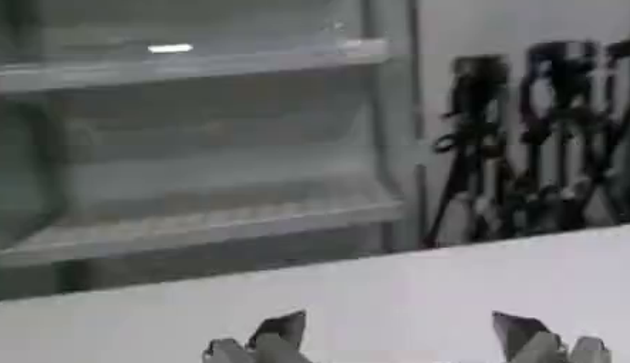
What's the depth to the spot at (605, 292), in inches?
18.4 in
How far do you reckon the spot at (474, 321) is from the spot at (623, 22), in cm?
168.3 cm
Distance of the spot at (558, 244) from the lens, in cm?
61.1 cm
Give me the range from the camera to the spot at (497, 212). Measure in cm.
113.9 cm
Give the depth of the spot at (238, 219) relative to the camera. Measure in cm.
111.2 cm
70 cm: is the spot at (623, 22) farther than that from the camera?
yep
